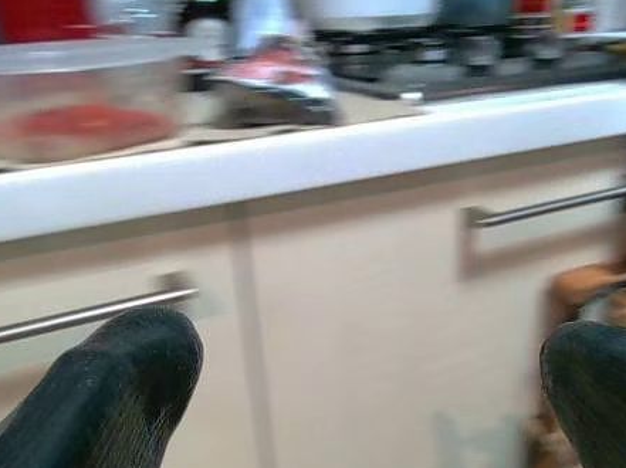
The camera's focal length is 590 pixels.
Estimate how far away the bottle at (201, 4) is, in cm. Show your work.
Real size: about 5.7 cm
Edges: (183, 4), (229, 4)
Size in pixels = 229 - 183 = 46 px
Distance from the camera = focal length * real size / size in pixels = 590 * 5.7 / 46 = 73.1 cm
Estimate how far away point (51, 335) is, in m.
0.361
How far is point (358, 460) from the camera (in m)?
0.531
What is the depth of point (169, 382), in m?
0.089
